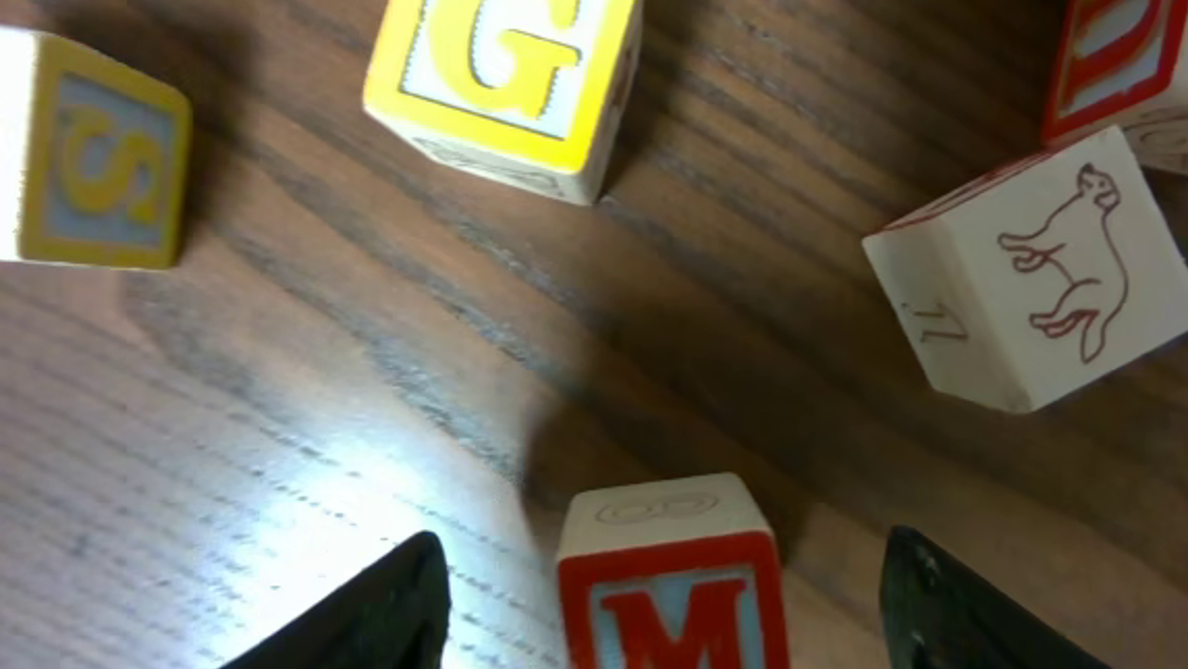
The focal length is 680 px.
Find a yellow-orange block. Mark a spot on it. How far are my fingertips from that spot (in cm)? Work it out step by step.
Where the fingertips would meet: at (650, 589), depth ≈ 9.5 cm
Yellow-orange block: at (92, 123), depth ≈ 9.3 cm
Ahead = object depth − fingertip depth = 9.3 − 9.5 = -0.2 cm
Right of the fingertips ≈ -7.8 cm
Down from the fingertips ≈ -6.5 cm
Straight-line distance = √(ahead² + right² + down²) = √((-0.2)² + (-7.8)² + (-6.5)²) = 10.2 cm
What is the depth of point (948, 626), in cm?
7.5
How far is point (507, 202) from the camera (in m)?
0.116
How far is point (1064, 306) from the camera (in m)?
0.089
